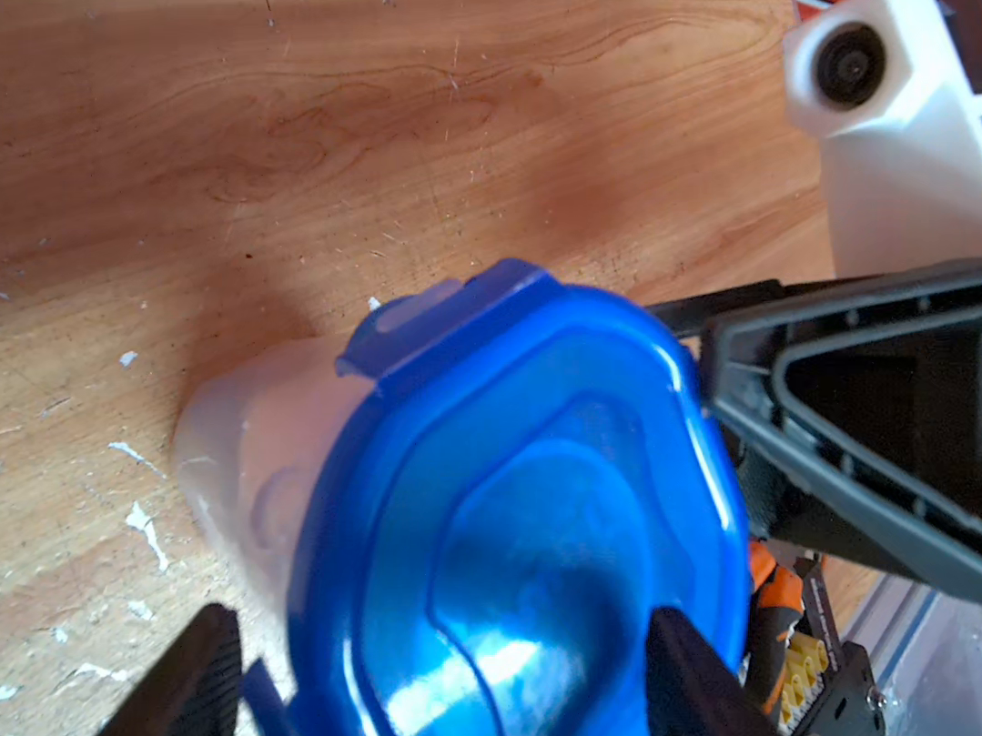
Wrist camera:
To aim the arm at the blue lid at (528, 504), jog it 1.2 cm right and 1.6 cm up.
In camera coordinates, the blue lid has a depth of 9.8 cm.
